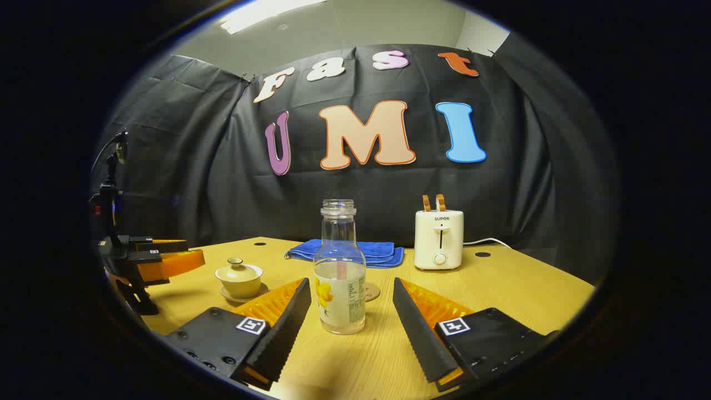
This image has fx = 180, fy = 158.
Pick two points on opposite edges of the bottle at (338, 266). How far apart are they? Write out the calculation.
Actual size ≈ 5.7 cm
Edge pixels: (313, 268), (366, 265)
Size in the image = √((366 - 313)² + (268 - 265)²) = 53 px
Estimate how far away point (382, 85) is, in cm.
61.4
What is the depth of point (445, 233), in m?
0.372
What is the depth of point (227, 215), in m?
0.886
